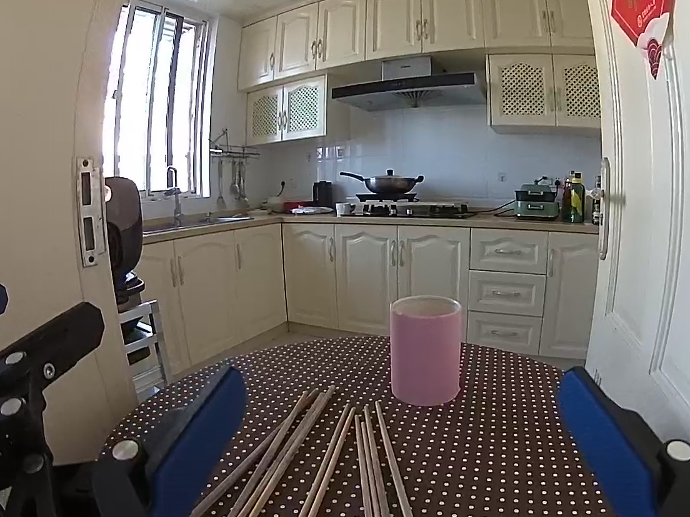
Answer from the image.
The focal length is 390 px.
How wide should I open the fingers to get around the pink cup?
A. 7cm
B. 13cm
A.
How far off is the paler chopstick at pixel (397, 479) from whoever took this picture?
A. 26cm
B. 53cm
A.
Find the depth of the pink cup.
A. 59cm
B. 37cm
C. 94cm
B.
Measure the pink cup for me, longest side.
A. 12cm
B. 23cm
A.
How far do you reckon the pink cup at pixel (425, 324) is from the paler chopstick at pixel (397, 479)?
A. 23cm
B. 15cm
B.
